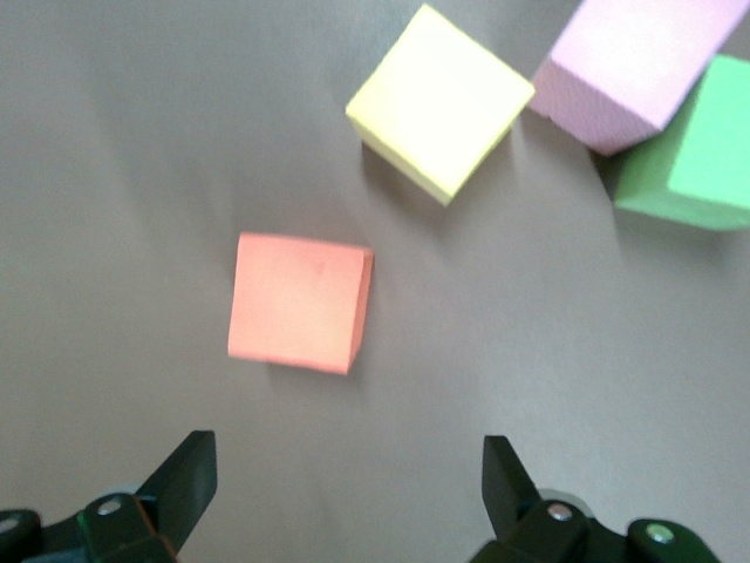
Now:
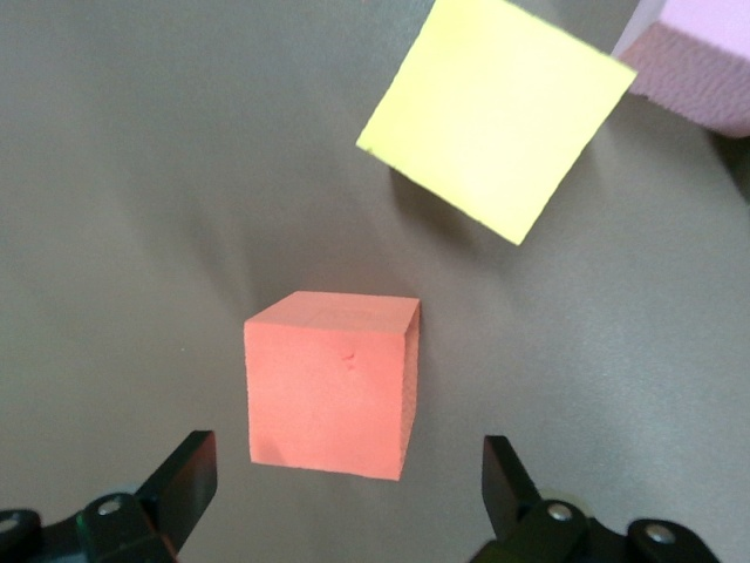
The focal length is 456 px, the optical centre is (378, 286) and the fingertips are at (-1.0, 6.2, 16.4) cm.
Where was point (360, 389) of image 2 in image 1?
[325, 295]
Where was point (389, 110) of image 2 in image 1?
[371, 90]
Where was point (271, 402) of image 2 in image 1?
[251, 302]
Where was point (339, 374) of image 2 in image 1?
[309, 282]
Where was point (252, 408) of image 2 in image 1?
[235, 305]
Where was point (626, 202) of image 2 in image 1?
[532, 191]
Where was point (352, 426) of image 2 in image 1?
[314, 325]
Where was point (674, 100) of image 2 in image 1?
[566, 121]
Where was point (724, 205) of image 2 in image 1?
[597, 202]
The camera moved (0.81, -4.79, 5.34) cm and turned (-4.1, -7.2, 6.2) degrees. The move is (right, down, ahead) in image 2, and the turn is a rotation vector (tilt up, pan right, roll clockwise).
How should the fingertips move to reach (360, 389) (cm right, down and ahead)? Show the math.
In image 1: (325, 295)
Lens distortion: small
Corrected for the turn = (325, 295) rotated by (4.1, 7.2, -6.2) degrees = (382, 265)
Shift in y = 265 - 389 = -124 px
Pixels from centre = 265 - 286 = -21 px
Depth = (focal length * move down - pixels from centre * move ahead) / shift = (456 * (-4.79) - (-21) * 5.34) / (-124) = (-2184.24 - (-112.14)) / (-124) = -2072.1 / (-124) = 16.7 cm
Right of the camera = (x - centre x) * depth / focal length = (360 - 378) * 16.7 / 456 = -0.7 cm
Down from the camera = (y - centre y) * depth / focal length = (389 - 286) * 16.7 / 456 = 3.8 cm
Offset = (right, down, depth) - fingertips = (-0.7, 3.8, 16.7) - (-1.0, 6.2, 16.4) = (0.3, -2.4, 0.3) cm
Between the fingers? no
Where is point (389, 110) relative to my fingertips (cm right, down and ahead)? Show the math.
In image 1: (371, 90)
Lens distortion: small
Corrected for the turn = (371, 90) rotated by (4.1, 7.2, -6.2) degrees = (405, 48)
Shift in y = 48 - 110 = -62 px
Pixels from centre = 48 - 286 = -238 px
Depth = (focal length * move down - pixels from centre * move ahead) / shift = (456 * (-4.79) - (-238) * 5.34) / (-62) = (-2184.24 - (-1270.92)) / (-62) = -913.32 / (-62) = 14.7 cm
Right of the camera = (x - centre x) * depth / focal length = (389 - 378) * 14.7 / 456 = 0.4 cm
Down from the camera = (y - centre y) * depth / focal length = (110 - 286) * 14.7 / 456 = -5.7 cm
Offset = (right, down, depth) - fingertips = (0.4, -5.7, 14.7) - (-1.0, 6.2, 16.4) = (1.4, -11.9, -1.7) cm
Between the fingers? no
